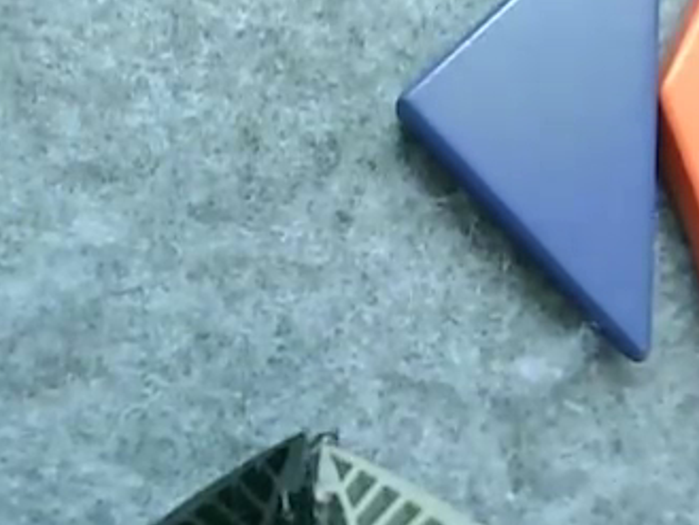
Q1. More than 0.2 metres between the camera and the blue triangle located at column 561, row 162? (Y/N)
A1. N

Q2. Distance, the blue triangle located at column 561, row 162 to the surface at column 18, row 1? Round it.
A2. 0.08 metres

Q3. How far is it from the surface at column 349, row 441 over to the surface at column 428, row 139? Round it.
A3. 0.04 metres

